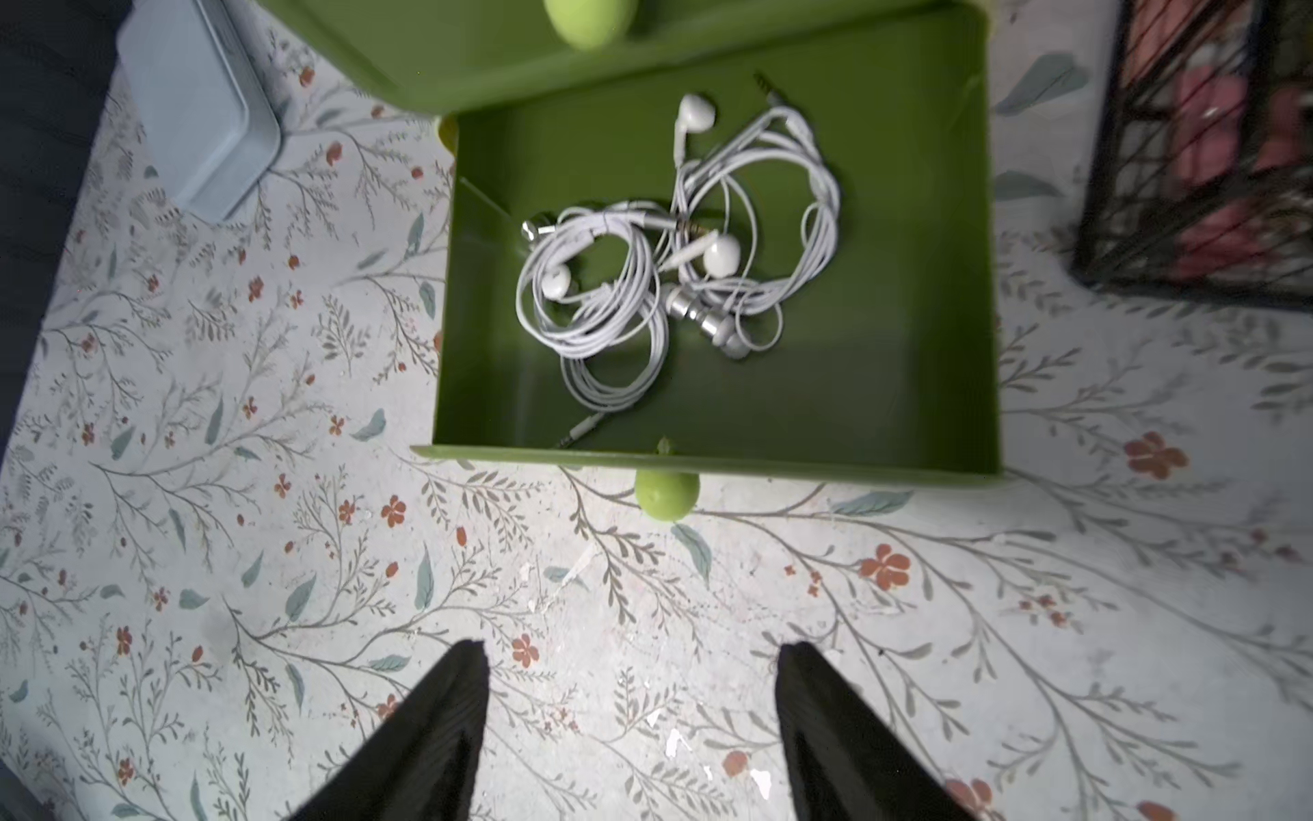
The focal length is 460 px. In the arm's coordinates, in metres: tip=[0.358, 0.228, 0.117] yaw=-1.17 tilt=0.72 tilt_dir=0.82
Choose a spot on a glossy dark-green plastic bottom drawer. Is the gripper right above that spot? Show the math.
Glossy dark-green plastic bottom drawer: pixel (868, 400)
Spot straight below the gripper: (725, 578)
Error right in the picture ≈ 0.059 m
Error up in the picture ≈ 0.066 m
Picture right, in the arm's axes = (cos(yaw), sin(yaw)) = (cos(-1.17), sin(-1.17)) = (0.390, -0.921)
Picture up, in the arm's axes = (-sin(yaw), cos(yaw)) = (0.921, 0.390)
Move = error right * picture right + error up * picture up = 0.059 * (0.390, -0.921) + 0.066 * (0.921, 0.390) = (0.084, -0.029) m
New position = tip + move = (0.358, 0.228) + (0.084, -0.029) = (0.442, 0.199) m
Length of the move = sqrt(0.084^2 + (-0.029)^2) = 0.089 m
Lined up (within 0.02 m)? 0.089 >= 0.02, so no
